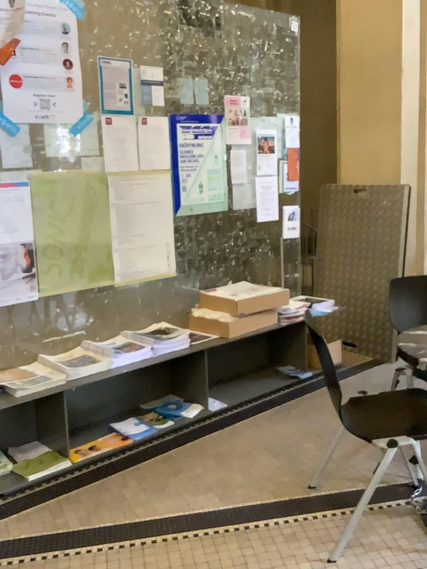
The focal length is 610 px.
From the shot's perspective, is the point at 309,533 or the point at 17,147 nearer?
the point at 309,533

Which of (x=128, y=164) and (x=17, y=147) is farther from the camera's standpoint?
(x=128, y=164)

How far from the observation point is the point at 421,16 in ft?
13.5

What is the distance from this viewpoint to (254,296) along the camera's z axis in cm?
374

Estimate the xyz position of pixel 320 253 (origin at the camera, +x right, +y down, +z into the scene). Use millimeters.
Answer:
(846, -245, 4798)

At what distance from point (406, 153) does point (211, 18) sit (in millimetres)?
1673

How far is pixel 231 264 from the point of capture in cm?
401

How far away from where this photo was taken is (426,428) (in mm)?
2189

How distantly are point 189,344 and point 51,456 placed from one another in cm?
89

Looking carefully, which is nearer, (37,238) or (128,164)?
(37,238)

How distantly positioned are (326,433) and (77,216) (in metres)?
1.73

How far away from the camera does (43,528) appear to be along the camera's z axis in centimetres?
249

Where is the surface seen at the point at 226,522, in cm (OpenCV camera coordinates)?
(5, 94, 247)

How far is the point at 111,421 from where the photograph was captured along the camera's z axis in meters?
3.37

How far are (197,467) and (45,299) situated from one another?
1.13 m

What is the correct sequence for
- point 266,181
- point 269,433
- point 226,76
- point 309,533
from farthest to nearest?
point 266,181 → point 226,76 → point 269,433 → point 309,533

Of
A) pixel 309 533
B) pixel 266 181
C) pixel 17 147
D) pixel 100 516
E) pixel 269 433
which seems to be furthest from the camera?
pixel 266 181

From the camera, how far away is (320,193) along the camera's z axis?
4.75 metres

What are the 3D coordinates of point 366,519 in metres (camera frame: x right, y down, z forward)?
(0.60, 0.92, 2.44)

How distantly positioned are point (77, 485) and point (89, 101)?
6.17ft

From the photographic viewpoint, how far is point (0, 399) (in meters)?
2.82

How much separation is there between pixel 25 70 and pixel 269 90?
169cm

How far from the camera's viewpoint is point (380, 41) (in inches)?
164
